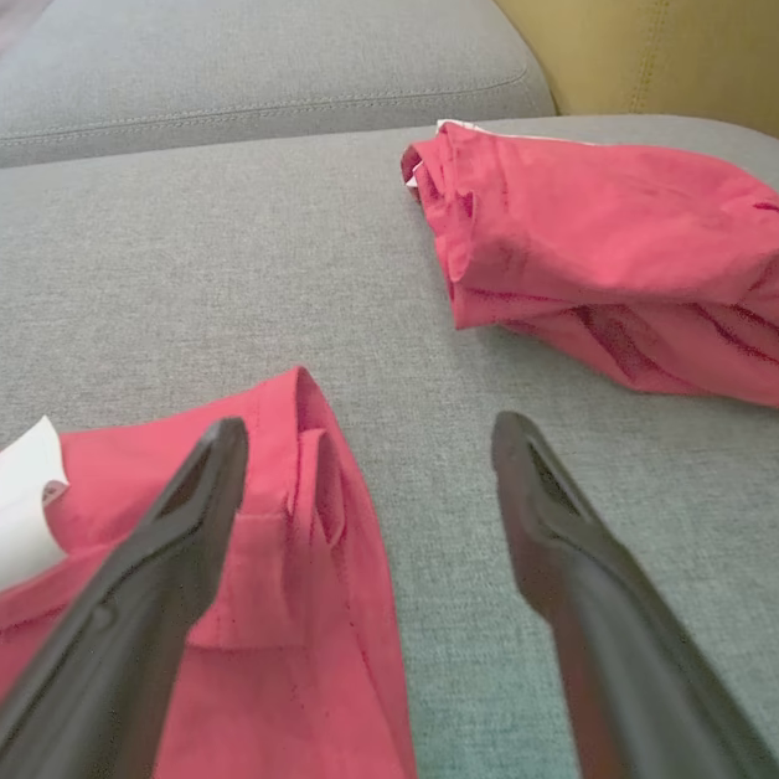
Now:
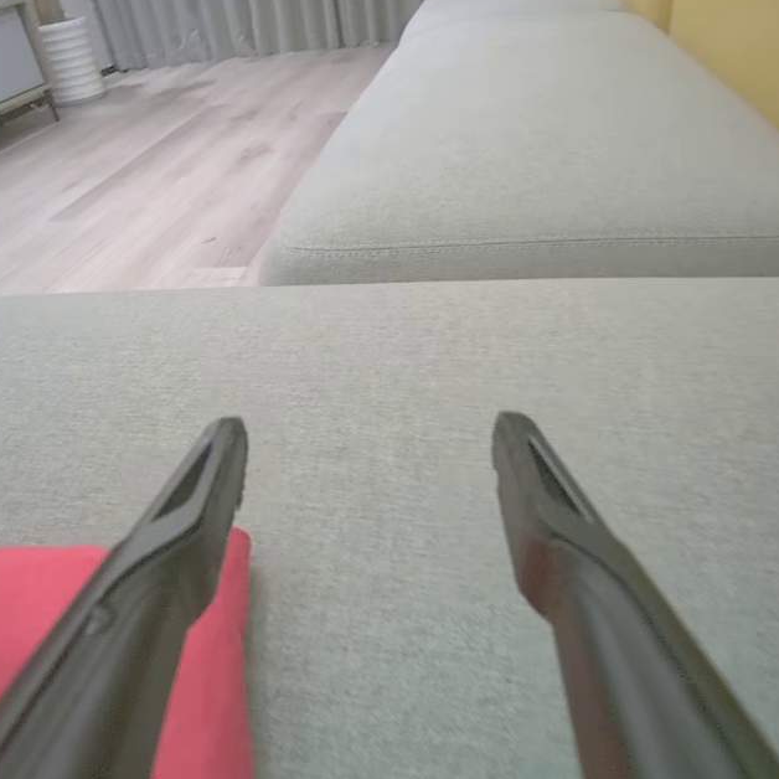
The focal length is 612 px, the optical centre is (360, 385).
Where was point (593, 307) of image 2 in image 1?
[239, 162]
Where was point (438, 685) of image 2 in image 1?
out of view
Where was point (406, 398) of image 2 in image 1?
out of view
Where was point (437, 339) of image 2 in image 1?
[59, 208]
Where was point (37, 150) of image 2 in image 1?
out of view
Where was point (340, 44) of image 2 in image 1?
out of view
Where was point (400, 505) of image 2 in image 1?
out of view
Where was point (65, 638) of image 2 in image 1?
on the gripper
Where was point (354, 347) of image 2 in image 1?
out of view
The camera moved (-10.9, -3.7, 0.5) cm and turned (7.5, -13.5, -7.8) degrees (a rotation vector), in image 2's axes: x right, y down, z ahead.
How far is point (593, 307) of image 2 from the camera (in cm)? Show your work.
Match in image 1: (239, 162)
Lens distortion: small
Without the rotation = (239, 162) rotated by (-7.5, 13.5, 7.8) degrees = (411, 247)
Disparity in x = 411 - 593 = -182 px
Pixels from centre = 411 - 360 = 51 px
Depth = (focal length * move right - pixels from centre * move ahead) / disparity = (612 * (-10.9) - 51 * 0.5) / (-182) = (-6670.8 - 25.5) / (-182) = -6696.3 / (-182) = 36.8 cm
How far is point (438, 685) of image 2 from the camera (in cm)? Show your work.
Match in image 1: out of view, so can't triangulate
Depth ~ 19.3 cm
